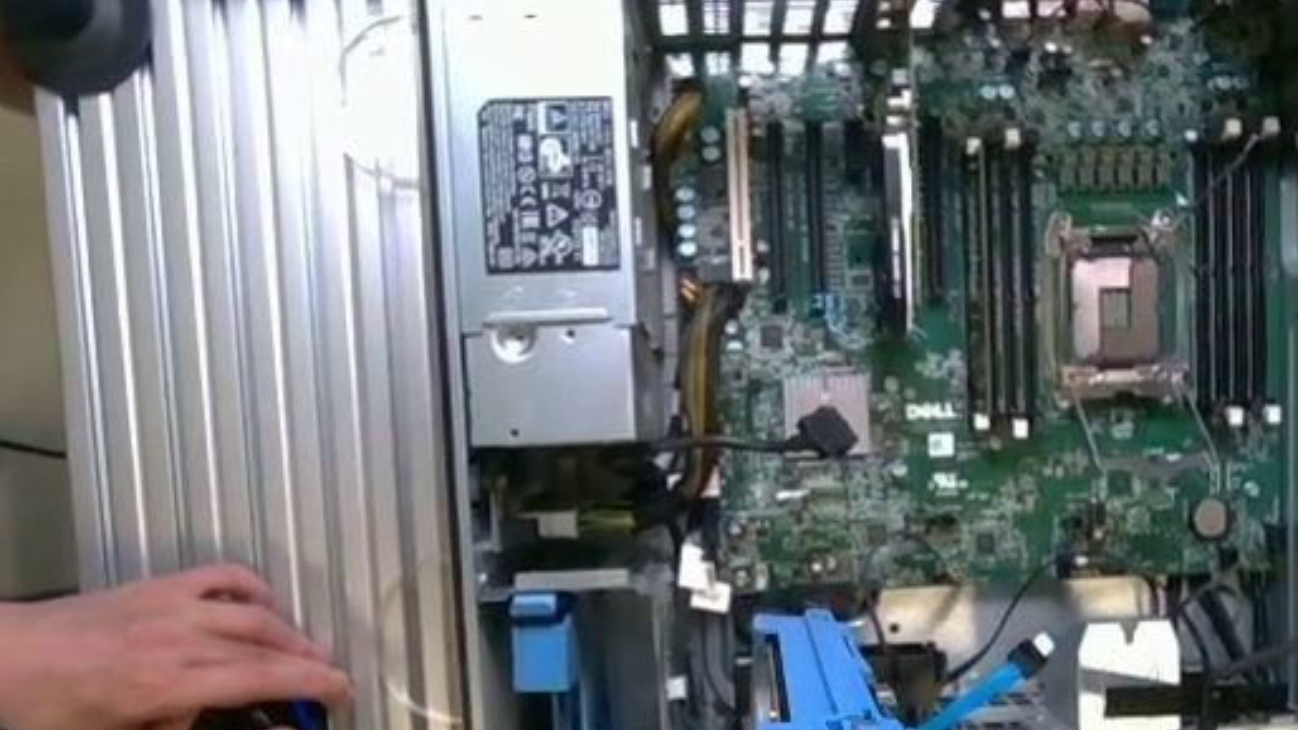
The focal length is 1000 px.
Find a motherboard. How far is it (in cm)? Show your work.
Pixel: (1003, 233)
Edge pixels: (971, 32), (994, 582)
Size in the image = sqrt((994 - 971)^2 + (582 - 32)^2) = 550 px
True size: about 29.0 cm
Depth = focal length * true size / size in the image = 1000 * 29.0 / 550 = 52.7 cm
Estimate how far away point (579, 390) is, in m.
0.38
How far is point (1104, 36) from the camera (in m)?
0.52
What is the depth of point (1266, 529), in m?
0.54
